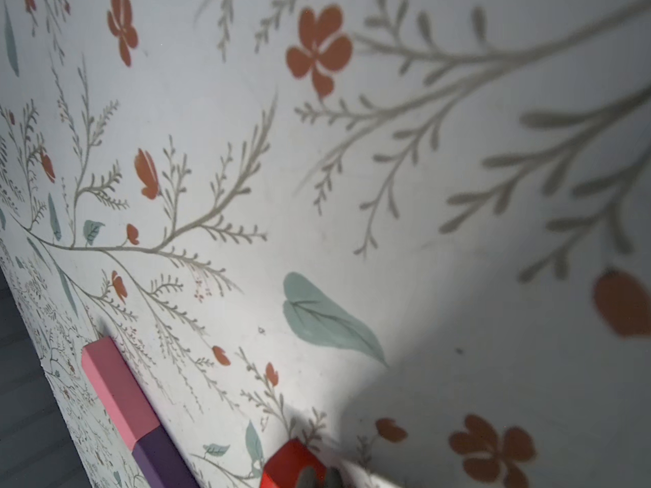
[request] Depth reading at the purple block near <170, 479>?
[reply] 188 mm
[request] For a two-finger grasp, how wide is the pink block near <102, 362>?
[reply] 23 mm
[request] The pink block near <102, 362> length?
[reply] 59 mm
